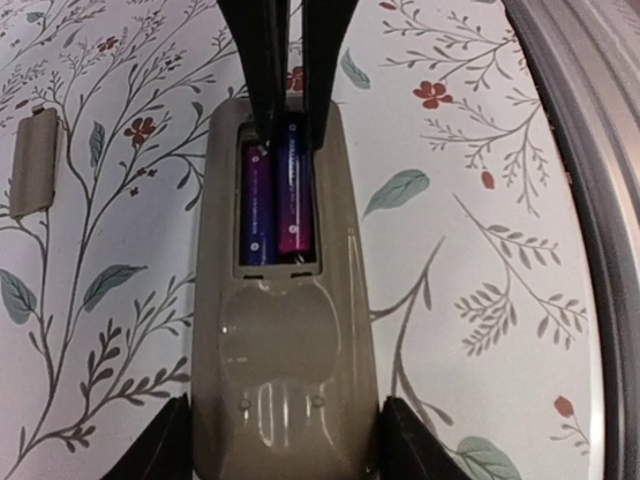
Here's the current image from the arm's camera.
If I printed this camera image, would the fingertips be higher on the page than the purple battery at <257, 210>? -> no
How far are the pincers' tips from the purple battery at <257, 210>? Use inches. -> 2.3 inches
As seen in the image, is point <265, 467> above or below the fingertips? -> below
